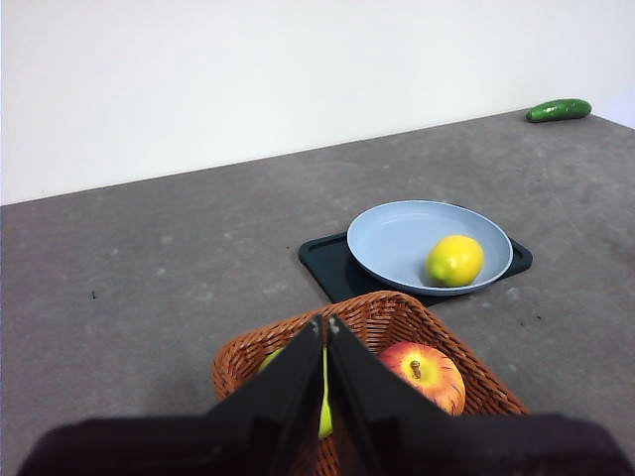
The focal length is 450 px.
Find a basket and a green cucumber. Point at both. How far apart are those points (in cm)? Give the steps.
Basket: at (386, 315), depth: about 43.3 cm
Green cucumber: at (558, 110), depth: about 99.2 cm
Offset in the image plane: about 57.4 cm
Depth offset = 99.2 - 43.3 = 55.9 cm
Straight-line distance = sqrt(offset in the image plane^2 + depth offset^2) = sqrt(57.4^2 + 55.9^2) = 80.1 cm
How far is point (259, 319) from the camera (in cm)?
49.1
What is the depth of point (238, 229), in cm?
63.9
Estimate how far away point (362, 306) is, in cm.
42.3
